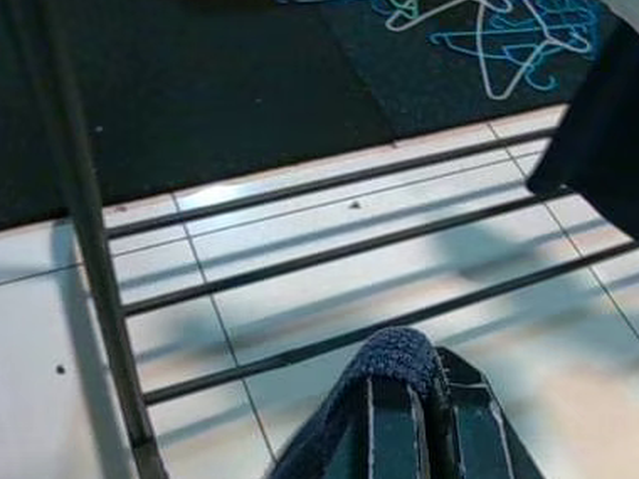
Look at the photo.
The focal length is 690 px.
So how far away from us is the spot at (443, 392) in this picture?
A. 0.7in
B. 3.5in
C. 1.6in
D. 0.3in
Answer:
B.
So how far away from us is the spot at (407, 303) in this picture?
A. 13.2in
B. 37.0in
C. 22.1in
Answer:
B.
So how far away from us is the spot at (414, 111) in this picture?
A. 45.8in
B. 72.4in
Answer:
A.
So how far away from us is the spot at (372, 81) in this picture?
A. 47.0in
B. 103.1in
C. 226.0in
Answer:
A.
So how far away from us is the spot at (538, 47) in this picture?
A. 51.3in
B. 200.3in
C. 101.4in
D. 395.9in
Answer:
A.
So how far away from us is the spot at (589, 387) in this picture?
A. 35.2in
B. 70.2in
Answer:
A.
